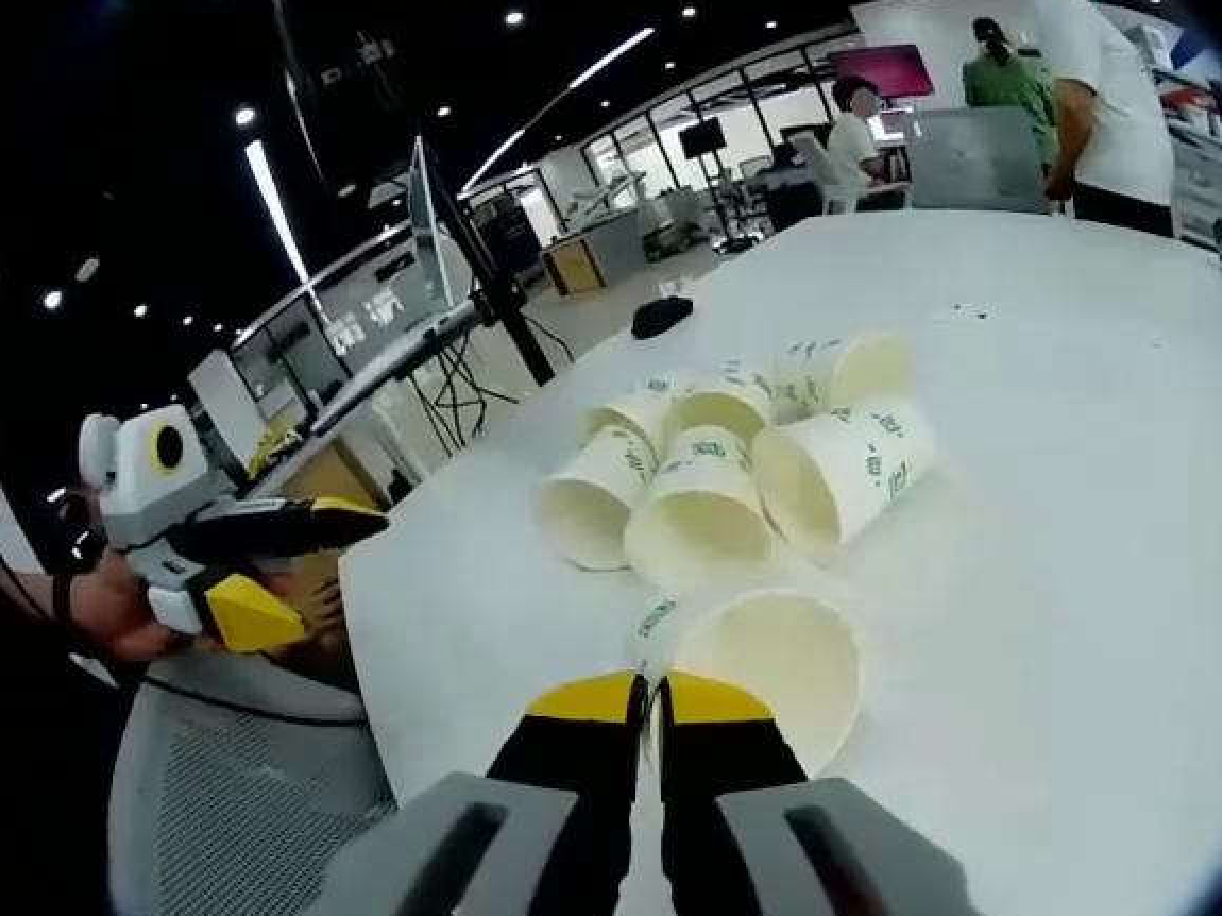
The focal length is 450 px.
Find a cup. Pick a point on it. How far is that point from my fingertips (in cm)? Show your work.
Where the fingertips would meet: at (684, 635), depth ~ 12.8 cm
Cup: at (585, 504), depth ~ 25.7 cm
Forward = object depth - fingertip depth = 25.7 - 12.8 = 12.9 cm
Right of the fingertips ~ -4.7 cm
Down from the fingertips ~ -2.5 cm
Distance = sqrt(forward**2 + right**2 + down**2) = sqrt(12.9**2 + (-4.7)**2 + (-2.5)**2) = 14.0 cm
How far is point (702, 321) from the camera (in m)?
0.58
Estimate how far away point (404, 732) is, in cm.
22.1
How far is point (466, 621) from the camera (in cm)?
28.9
